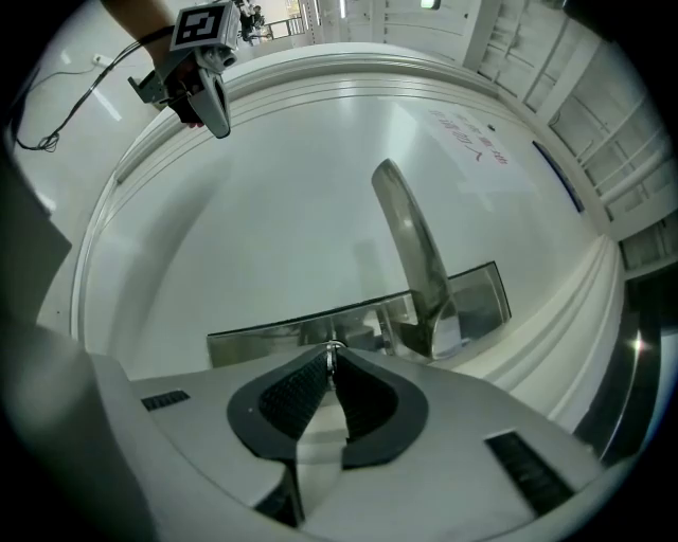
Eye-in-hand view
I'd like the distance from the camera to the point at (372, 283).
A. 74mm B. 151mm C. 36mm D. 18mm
B
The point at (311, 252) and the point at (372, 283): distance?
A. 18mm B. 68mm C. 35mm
B
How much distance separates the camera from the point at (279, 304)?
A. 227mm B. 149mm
B
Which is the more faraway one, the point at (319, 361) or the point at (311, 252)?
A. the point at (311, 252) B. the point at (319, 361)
A
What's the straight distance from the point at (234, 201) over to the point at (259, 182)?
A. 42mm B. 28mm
A
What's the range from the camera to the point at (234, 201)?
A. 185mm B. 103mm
A
